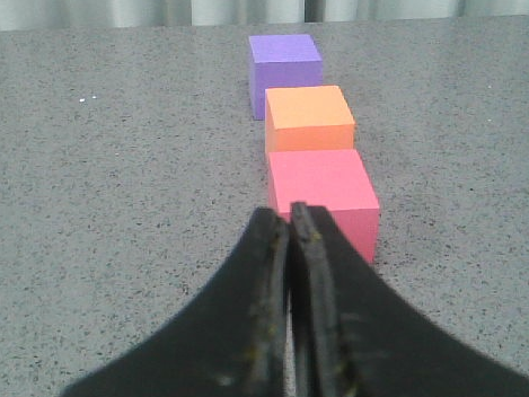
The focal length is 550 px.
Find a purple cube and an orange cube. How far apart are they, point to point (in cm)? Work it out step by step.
Purple cube: pixel (284, 59), depth ≈ 49.4 cm
Orange cube: pixel (307, 117), depth ≈ 40.5 cm
Offset in the image plane ≈ 5.5 cm
Depth offset = 49.4 - 40.5 = 8.9 cm
Total distance = √(offset in the image plane² + depth offset²) = √(5.5² + 8.9²) = 10.5 cm
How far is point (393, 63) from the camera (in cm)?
63.0
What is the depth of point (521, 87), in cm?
58.8
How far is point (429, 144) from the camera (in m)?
0.492
